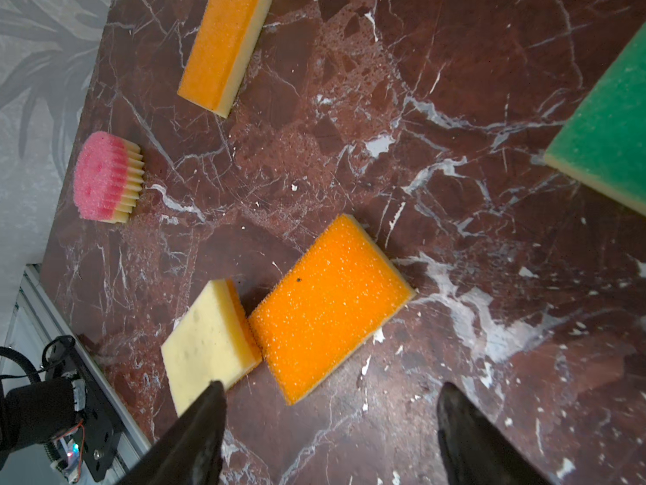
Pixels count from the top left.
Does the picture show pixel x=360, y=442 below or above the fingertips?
Below.
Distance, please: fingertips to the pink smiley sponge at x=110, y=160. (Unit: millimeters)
378 mm.
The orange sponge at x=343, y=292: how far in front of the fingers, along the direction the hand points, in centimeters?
9.2 cm.
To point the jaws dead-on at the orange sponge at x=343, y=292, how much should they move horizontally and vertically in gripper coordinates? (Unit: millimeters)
Right: 8 mm and down: 33 mm.
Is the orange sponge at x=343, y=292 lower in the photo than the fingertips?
No.
